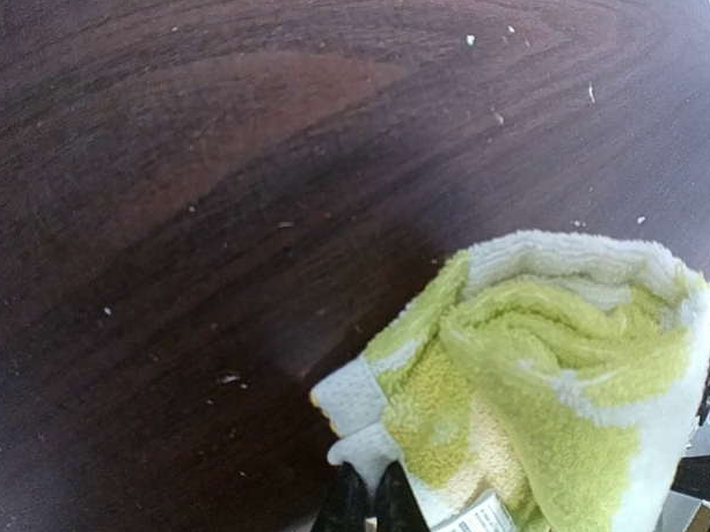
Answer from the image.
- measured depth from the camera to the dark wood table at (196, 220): 7.5 centimeters
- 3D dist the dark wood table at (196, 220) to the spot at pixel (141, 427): 4.7 centimeters
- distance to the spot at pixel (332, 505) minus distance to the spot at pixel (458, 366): -2.2 centimeters
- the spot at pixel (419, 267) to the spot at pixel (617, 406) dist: 5.9 centimeters
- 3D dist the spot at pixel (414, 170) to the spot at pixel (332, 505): 8.0 centimeters
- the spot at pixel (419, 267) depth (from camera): 9.9 centimeters
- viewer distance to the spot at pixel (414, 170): 9.5 centimeters
